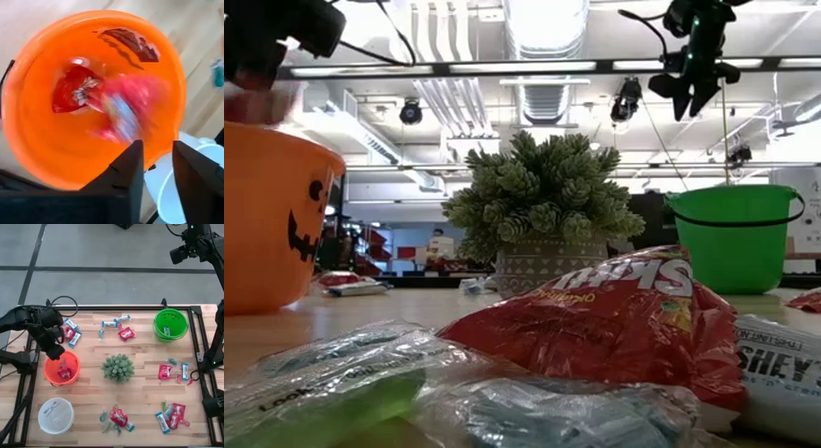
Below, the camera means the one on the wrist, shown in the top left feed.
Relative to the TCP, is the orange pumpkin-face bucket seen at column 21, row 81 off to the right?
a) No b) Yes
a)
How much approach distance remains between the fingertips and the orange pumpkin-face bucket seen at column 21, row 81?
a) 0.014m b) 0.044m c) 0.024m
b)
